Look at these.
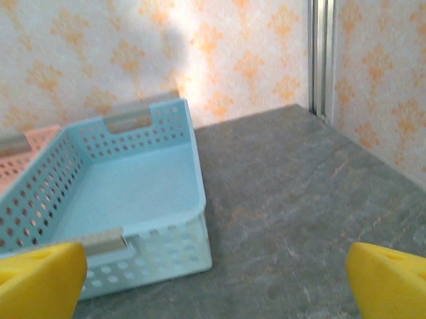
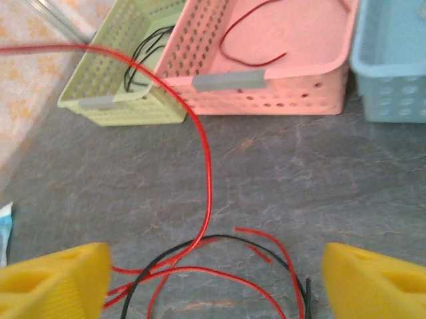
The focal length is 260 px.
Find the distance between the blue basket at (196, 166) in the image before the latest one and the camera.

9.9 inches

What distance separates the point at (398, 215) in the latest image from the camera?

8.2 inches

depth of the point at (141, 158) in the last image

15.2 inches

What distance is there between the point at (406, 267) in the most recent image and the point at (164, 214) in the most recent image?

10.9 inches

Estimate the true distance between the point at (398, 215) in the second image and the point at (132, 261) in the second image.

11.0 inches

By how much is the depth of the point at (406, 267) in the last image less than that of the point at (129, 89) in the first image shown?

15.9 inches

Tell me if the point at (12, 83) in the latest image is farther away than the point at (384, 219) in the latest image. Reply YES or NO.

YES

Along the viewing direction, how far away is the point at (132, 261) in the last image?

12.3 inches

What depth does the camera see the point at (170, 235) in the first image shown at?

8.0 inches

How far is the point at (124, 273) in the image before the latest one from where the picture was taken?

8.9 inches

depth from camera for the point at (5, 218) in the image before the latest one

10.3 inches

